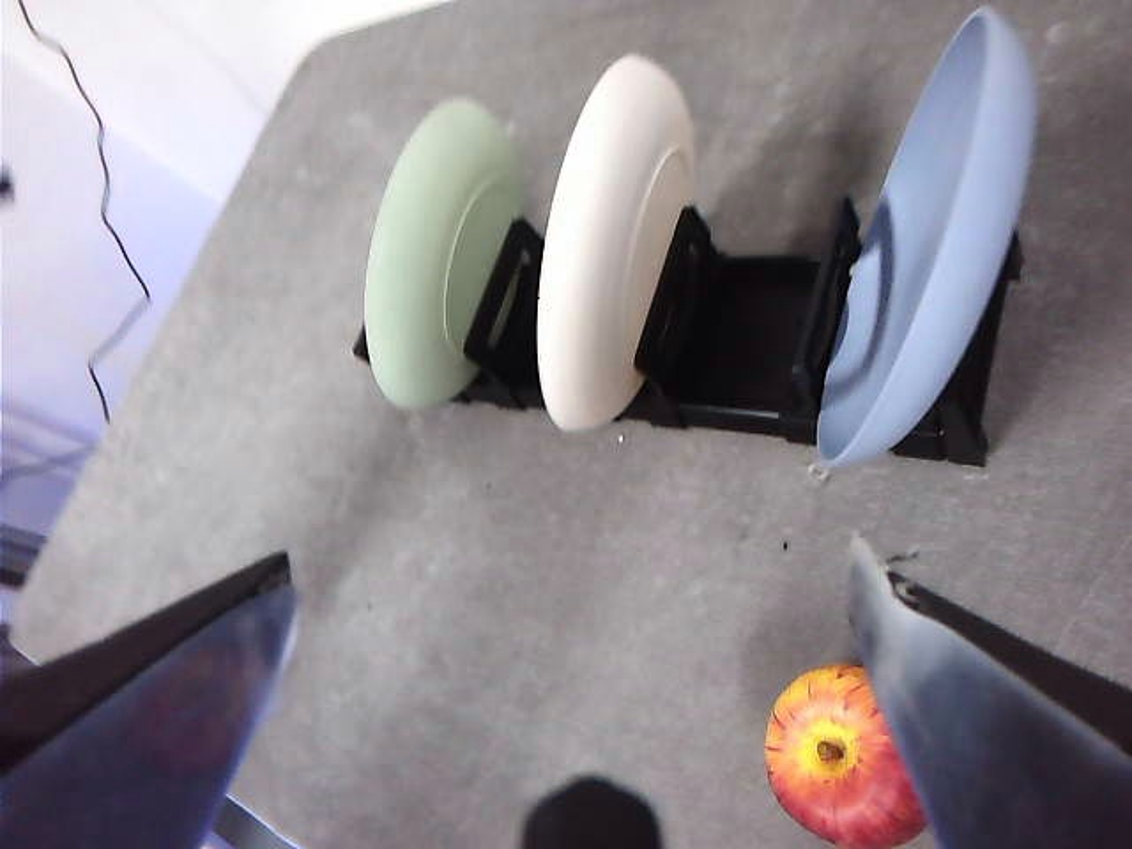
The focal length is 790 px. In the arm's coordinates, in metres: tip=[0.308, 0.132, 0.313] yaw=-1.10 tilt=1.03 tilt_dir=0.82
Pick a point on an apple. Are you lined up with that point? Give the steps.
Apple: pixel (835, 770)
Where the gripper would land, going straight down: (870, 779)
Offset right in the picture ≈ -0.013 m
Offset up in the picture ≈ 0.005 m
Picture right, in the arm's axes = (cos(yaw), sin(yaw)) = (cos(-1.10), sin(-1.10)) = (0.454, -0.891)
Picture up, in the arm's axes = (-sin(yaw), cos(yaw)) = (0.891, 0.454)
Move = offset right × picture right + offset up × picture up = -0.013 × (0.454, -0.891) + 0.005 × (0.891, 0.454) = (-0.001, 0.014) m
New position = tip + move = (0.308, 0.132) + (-0.001, 0.014) = (0.307, 0.146) m
Length of the move = √((-0.001)² + 0.014²) = 0.014 m
Lined up (within 0.02 m)? 0.014 < 0.02, so yes
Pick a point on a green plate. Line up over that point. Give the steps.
Green plate: pixel (453, 193)
Where the gripper would land, going straight down: (870, 779)
Offset right in the picture ≈ -0.152 m
Offset up in the picture ≈ 0.298 m
Picture right, in the arm's axes = (cos(yaw), sin(yaw)) = (cos(-1.10), sin(-1.10)) = (0.454, -0.891)
Picture up, in the arm's axes = (-sin(yaw), cos(yaw)) = (0.891, 0.454)
Move = offset right × picture right + offset up × picture up = -0.152 × (0.454, -0.891) + 0.298 × (0.891, 0.454) = (0.197, 0.271) m
New position = tip + move = (0.308, 0.132) + (0.197, 0.271) = (0.505, 0.403) m
Length of the move = √(0.197² + 0.271²) = 0.335 m
Lined up before moving (within 0.02 m)? 0.335 ≥ 0.02, so no
